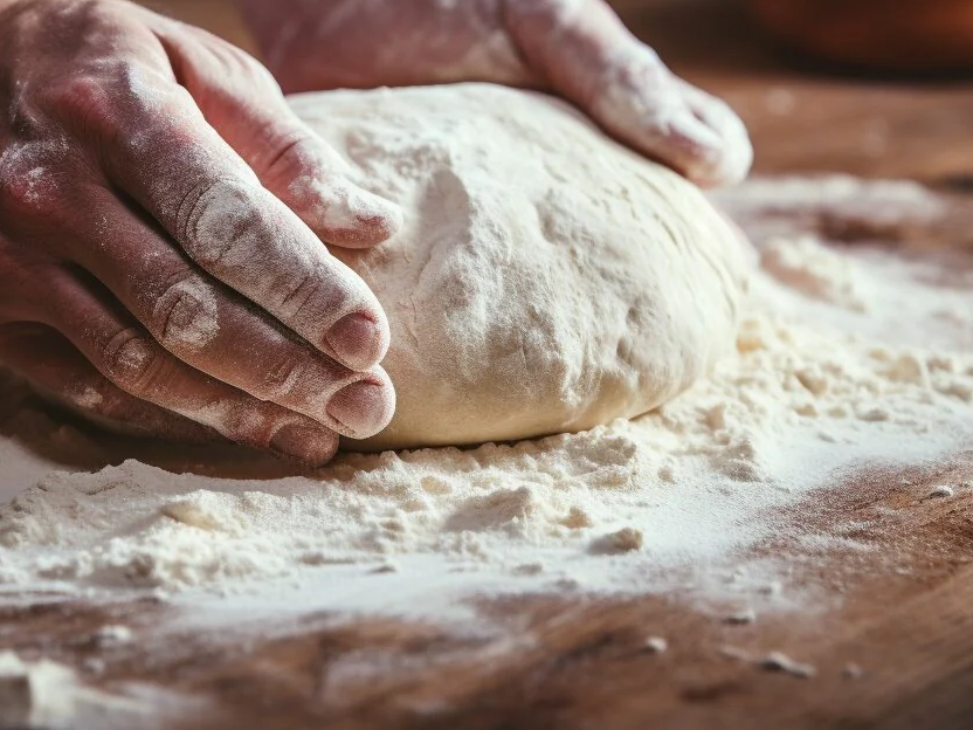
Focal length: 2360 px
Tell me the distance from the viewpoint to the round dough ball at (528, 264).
626 millimeters
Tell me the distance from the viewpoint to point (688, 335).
639 millimeters
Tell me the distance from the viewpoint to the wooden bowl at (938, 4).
921 millimeters
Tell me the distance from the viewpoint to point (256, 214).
592 millimeters
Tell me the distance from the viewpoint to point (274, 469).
617 millimeters
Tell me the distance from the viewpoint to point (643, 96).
681 millimeters
